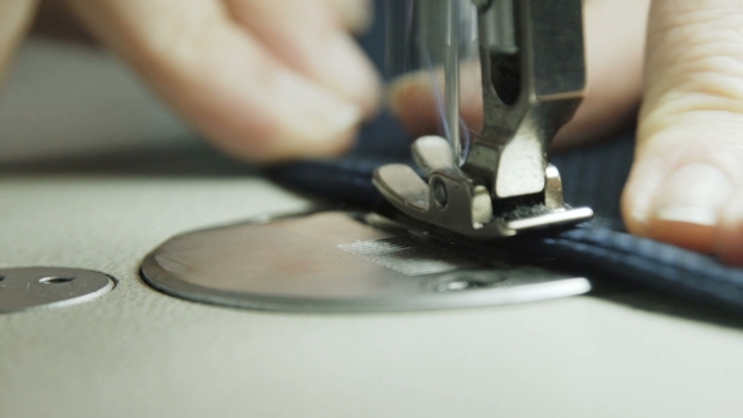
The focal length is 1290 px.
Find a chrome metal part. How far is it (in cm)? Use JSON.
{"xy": [343, 268], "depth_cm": 16.2}
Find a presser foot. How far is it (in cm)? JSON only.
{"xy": [469, 197], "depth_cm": 16.3}
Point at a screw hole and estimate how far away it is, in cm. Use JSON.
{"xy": [465, 285], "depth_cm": 15.7}
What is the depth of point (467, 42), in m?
0.165
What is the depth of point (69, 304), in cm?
15.6
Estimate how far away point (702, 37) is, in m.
0.187
